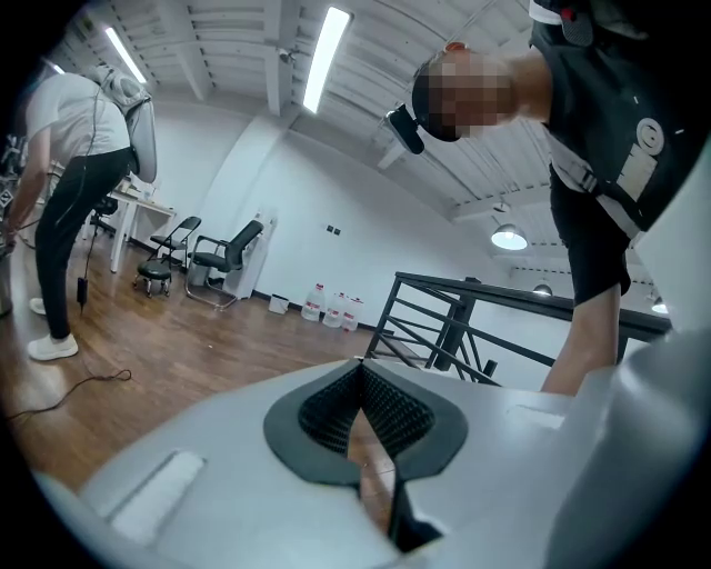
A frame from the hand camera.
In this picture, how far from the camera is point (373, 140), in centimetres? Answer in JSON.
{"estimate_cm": 218.0}
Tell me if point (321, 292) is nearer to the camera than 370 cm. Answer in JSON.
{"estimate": true}
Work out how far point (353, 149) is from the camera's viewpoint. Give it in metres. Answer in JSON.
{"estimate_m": 2.277}
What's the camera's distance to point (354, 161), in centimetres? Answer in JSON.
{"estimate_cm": 236.6}
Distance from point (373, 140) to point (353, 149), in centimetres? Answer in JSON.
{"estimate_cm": 35.0}
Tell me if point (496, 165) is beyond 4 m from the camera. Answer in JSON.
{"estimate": false}
